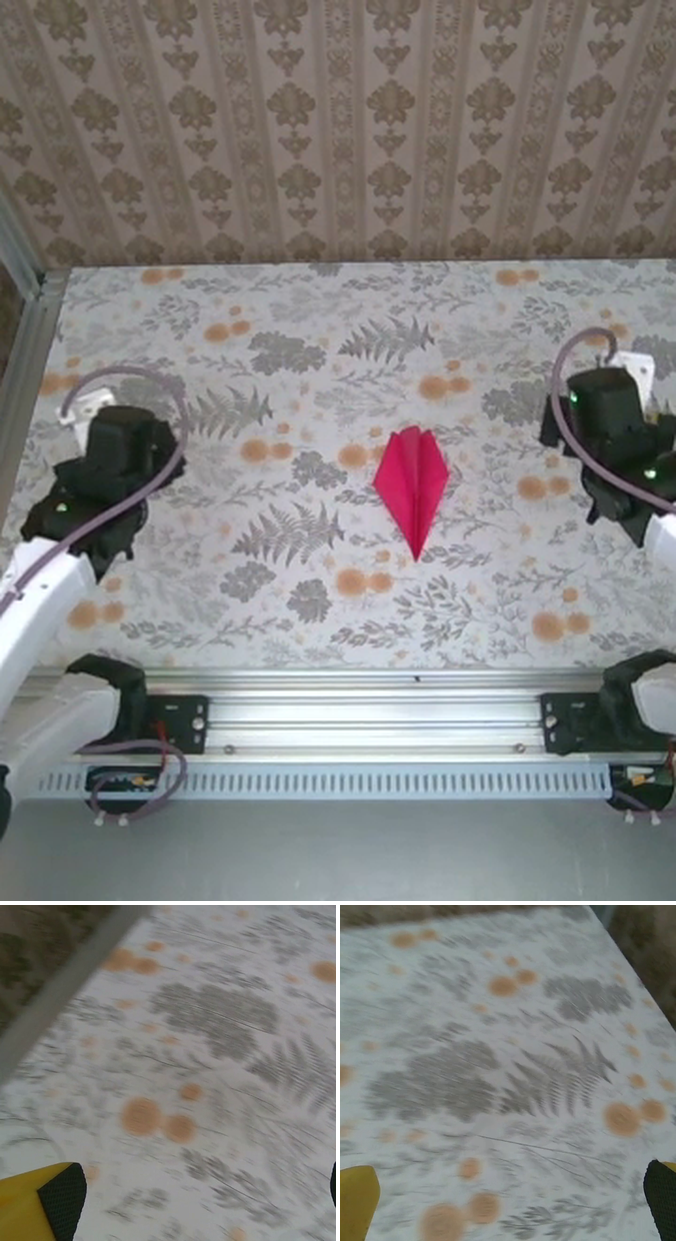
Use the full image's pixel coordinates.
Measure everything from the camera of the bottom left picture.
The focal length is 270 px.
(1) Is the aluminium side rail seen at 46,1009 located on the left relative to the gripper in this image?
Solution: Yes.
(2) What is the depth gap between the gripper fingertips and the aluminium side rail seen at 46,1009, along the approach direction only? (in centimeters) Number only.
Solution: 25.8
